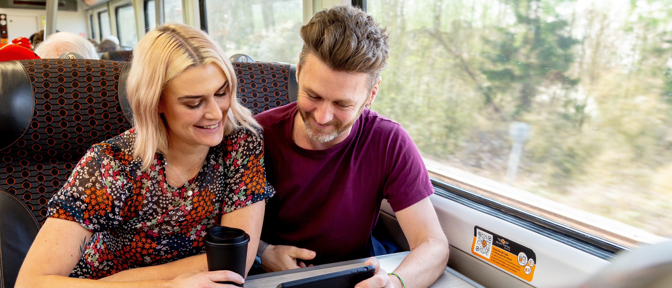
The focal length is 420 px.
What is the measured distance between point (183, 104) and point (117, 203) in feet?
1.05

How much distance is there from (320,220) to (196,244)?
416 mm

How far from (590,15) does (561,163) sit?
0.45 m

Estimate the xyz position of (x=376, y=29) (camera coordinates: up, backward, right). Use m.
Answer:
(0.37, -1.35, 0.13)

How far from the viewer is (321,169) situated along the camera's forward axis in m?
1.45

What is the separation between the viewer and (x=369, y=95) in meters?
1.38

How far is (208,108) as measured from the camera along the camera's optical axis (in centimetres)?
117

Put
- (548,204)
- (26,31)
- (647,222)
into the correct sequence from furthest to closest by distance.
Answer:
(26,31) → (548,204) → (647,222)

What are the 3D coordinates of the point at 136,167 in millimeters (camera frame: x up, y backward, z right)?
(-67, -1193, -569)

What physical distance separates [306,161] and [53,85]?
886 mm

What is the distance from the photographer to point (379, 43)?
1334mm

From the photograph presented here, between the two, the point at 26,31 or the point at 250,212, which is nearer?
the point at 250,212

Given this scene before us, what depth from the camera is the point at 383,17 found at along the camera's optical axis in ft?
7.07

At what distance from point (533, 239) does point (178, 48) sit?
3.94ft

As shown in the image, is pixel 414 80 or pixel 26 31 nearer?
pixel 414 80

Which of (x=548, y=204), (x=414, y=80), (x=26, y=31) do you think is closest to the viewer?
(x=548, y=204)

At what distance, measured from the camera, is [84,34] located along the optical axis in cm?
1130

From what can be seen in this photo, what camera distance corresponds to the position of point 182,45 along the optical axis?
1143mm

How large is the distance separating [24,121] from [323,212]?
1.02 meters

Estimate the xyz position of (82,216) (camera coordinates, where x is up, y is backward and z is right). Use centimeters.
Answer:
(-19, -108, -65)

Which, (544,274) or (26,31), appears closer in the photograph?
(544,274)

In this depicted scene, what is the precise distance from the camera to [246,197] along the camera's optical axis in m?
1.27

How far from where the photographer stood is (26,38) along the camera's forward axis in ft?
12.5
